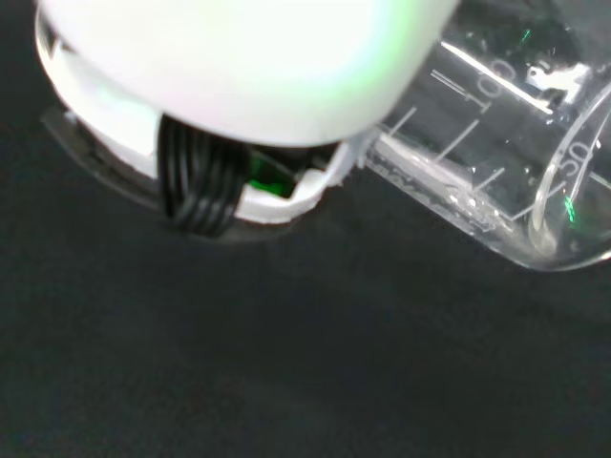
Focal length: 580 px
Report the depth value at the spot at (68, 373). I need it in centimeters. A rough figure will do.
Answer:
It's 23 centimeters away.
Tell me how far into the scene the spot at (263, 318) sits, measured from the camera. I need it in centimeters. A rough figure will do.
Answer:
Somewhere near 24 centimeters.
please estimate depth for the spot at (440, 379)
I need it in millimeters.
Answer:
Approximately 229 millimeters.
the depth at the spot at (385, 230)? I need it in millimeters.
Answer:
Maybe 246 millimeters.
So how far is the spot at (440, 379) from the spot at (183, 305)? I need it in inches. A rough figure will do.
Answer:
Around 4 inches.
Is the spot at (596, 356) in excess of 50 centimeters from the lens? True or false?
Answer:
false
